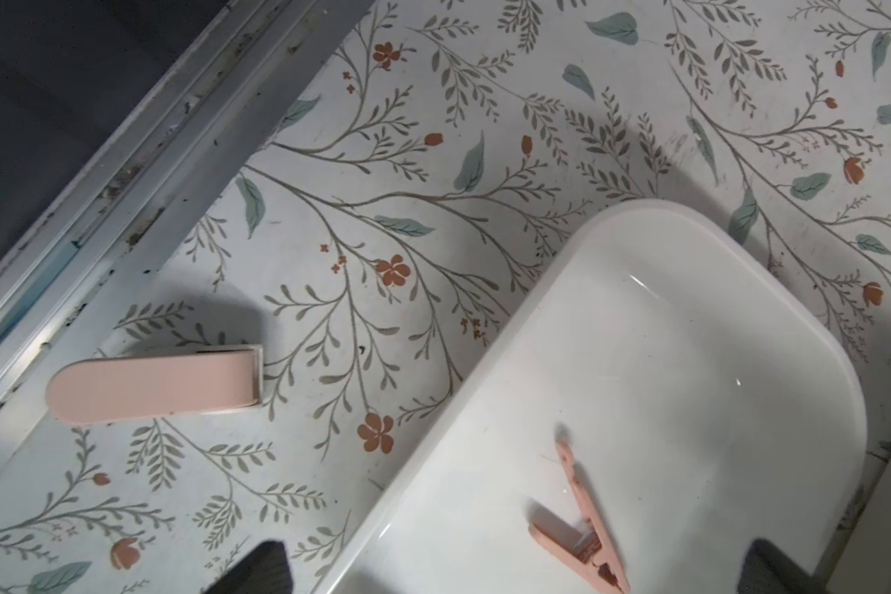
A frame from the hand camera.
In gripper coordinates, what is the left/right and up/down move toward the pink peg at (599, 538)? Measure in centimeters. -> 4.4 right, then 11.3 down
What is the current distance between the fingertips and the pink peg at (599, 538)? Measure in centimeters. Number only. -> 15.3
